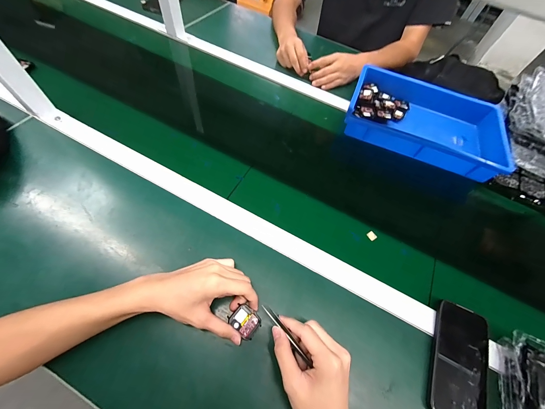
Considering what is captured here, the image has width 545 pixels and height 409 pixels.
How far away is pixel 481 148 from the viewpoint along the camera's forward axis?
23.69 inches

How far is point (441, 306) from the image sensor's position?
38.4 centimetres

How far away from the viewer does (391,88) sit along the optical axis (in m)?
0.657

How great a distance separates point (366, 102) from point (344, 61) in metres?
0.145

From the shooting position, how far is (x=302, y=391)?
27.5 centimetres

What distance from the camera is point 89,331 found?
12.05 inches

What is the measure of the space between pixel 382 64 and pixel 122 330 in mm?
895

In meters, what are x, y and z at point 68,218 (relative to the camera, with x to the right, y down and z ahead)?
(-0.359, 0.024, 0.415)

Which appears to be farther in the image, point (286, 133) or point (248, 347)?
point (286, 133)

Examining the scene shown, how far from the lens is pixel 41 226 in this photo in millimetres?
402

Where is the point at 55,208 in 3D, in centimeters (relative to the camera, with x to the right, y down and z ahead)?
(-39.3, 0.7, 42.6)

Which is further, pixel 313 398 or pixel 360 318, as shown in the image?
pixel 360 318

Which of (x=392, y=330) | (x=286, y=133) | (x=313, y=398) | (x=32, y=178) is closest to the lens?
(x=313, y=398)

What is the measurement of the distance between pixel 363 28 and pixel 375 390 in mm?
1059

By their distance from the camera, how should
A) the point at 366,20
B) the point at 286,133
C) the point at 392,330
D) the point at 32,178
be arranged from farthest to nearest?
the point at 366,20
the point at 286,133
the point at 32,178
the point at 392,330

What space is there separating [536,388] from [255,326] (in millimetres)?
378

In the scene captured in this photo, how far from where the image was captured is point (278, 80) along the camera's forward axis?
27.25 inches

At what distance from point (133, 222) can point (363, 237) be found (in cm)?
45.1

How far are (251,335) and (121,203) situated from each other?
34.1cm

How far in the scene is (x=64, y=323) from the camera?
0.289 metres

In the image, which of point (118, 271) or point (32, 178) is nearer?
point (118, 271)

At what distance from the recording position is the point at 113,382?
12.01 inches

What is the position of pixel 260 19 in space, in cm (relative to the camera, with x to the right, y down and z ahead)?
(-4.6, -70.1, 89.0)
